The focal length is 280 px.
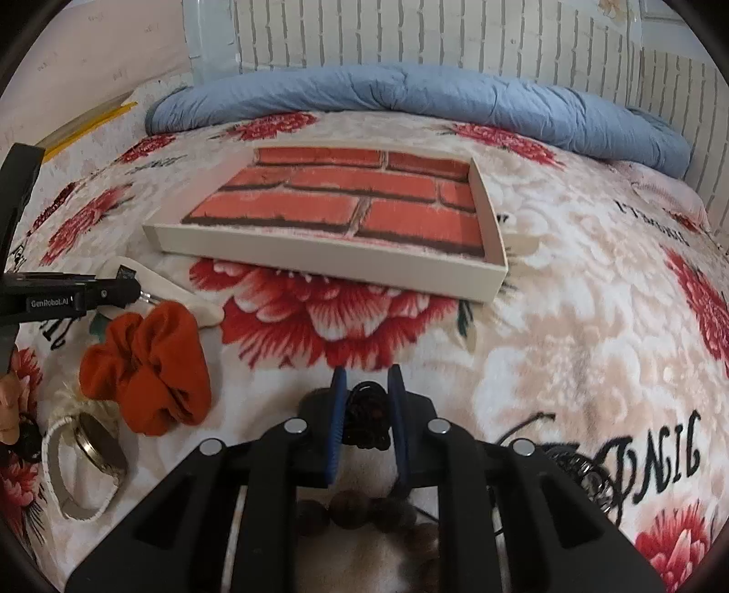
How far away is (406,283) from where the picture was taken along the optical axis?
196mm

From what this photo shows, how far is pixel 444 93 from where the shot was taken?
1.862 feet

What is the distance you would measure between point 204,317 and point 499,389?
20.6cm

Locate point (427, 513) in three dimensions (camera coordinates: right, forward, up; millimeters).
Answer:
(30, 103, -102)

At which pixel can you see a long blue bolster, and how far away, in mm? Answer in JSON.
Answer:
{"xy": [410, 101], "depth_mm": 598}

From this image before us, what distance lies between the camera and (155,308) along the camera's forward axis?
0.422 feet

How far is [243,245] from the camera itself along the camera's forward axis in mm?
202

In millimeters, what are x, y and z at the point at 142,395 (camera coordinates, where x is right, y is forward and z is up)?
(-113, 103, -49)

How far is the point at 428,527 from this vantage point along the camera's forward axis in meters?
0.090

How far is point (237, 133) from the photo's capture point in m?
0.556

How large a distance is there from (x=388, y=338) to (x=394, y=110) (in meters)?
0.714

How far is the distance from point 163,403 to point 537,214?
1.256ft

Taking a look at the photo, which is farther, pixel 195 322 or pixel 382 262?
pixel 382 262

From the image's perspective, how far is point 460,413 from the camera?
0.140m

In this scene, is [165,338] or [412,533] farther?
[165,338]

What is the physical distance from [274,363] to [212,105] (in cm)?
96.3

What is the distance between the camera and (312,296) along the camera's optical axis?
19.9 cm

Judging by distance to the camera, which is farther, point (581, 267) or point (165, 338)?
point (581, 267)
